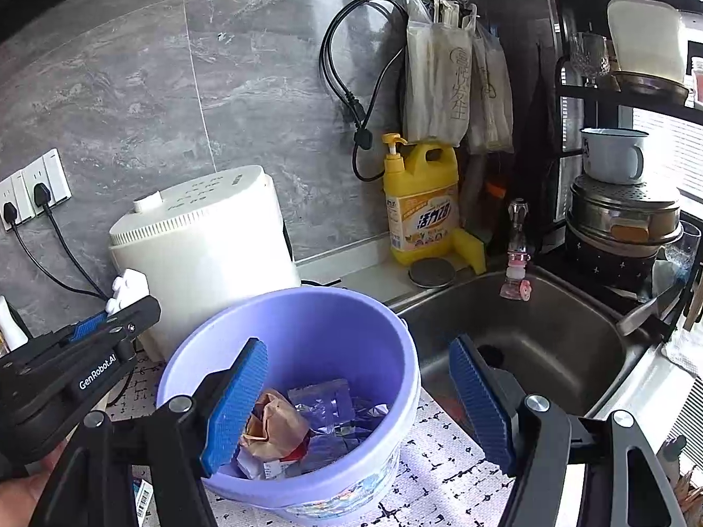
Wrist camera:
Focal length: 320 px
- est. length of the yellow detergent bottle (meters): 0.210
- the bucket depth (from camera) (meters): 0.305
